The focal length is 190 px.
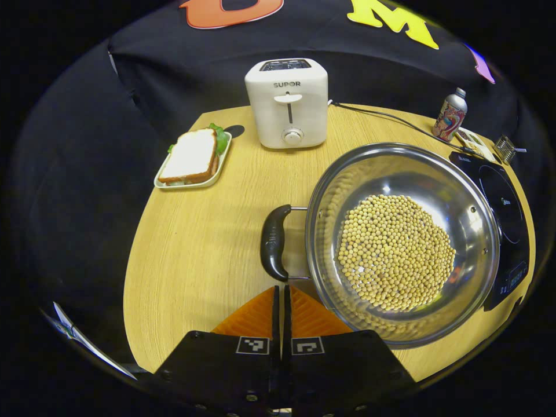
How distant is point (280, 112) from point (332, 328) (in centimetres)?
27.9

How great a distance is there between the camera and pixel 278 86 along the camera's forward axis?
193 mm

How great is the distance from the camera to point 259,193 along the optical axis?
26.6 centimetres

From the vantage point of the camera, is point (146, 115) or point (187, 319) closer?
point (187, 319)

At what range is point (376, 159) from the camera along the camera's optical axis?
200 mm

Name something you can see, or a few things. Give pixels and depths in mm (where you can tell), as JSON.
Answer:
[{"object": "steel pot", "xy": [403, 241], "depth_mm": 196}, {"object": "cord", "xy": [392, 116]}, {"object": "wooden table", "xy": [196, 255], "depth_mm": 224}, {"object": "white toaster", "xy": [286, 103], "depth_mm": 219}, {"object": "sandwich", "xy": [194, 158], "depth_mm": 273}]

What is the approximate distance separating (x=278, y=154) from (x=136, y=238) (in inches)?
11.80

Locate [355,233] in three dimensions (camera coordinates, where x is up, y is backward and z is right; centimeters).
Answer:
(-3.4, -21.0, 9.4)

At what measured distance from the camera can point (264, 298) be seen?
120mm

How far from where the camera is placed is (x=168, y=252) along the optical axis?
0.751 ft

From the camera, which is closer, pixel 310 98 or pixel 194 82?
pixel 310 98

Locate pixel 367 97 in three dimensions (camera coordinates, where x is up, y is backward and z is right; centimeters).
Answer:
(34.7, -37.4, 23.7)

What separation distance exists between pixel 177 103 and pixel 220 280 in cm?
56.3

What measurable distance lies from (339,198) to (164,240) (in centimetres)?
25.5

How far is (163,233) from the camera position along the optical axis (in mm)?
247

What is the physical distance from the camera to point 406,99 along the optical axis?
34.8 centimetres

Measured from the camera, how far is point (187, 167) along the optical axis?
0.266m

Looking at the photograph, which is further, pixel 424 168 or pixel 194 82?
pixel 194 82
